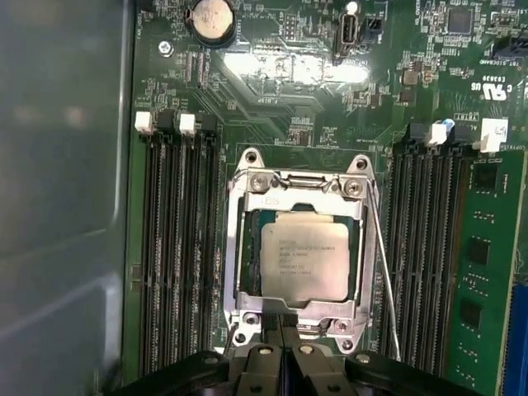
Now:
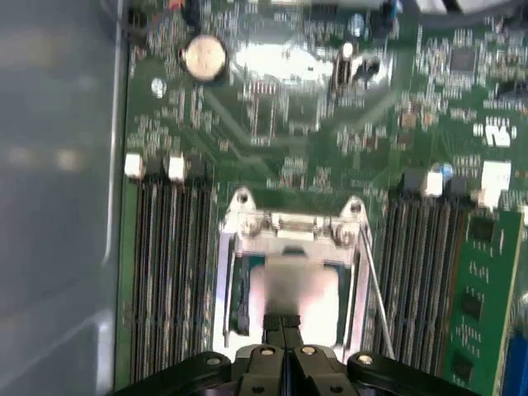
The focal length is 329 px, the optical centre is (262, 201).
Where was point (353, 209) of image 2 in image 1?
[360, 166]
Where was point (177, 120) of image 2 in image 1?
[185, 81]
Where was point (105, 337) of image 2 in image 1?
[112, 300]
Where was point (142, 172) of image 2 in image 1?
[151, 129]
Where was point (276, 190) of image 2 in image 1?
[284, 149]
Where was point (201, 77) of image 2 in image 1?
[209, 39]
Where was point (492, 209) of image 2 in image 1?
[494, 154]
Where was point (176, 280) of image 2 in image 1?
[185, 240]
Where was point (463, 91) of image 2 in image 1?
[460, 50]
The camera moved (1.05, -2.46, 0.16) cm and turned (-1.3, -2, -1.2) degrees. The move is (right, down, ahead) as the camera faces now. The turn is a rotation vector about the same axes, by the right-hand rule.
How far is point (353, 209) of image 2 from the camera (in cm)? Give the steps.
Match in image 1: (360, 166)
Lens distortion: small
With the camera's turn undone = (360, 166) rotated by (1.3, 2, 1.2) degrees = (374, 160)
Parallax in y = 160 - 209 = -49 px
Pixels from centre = 160 - 201 = -41 px
Depth = (focal length * move down - pixels from centre * move ahead) / parallax = (329 * (-2.46) - (-41) * 0.16) / (-49) = (-809.34 - (-6.56)) / (-49) = -802.78 / (-49) = 16.4 cm
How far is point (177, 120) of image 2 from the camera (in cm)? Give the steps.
Match in image 1: (185, 81)
Lens distortion: small
With the camera's turn undone = (185, 81) rotated by (1.3, 2, 1.2) degrees = (199, 72)
Parallax in y = 72 - 120 = -48 px
Pixels from centre = 72 - 201 = -129 px
Depth = (focal length * move down - pixels from centre * move ahead) / parallax = (329 * (-2.46) - (-129) * 0.16) / (-48) = (-809.34 - (-20.64)) / (-48) = -788.7 / (-48) = 16.4 cm
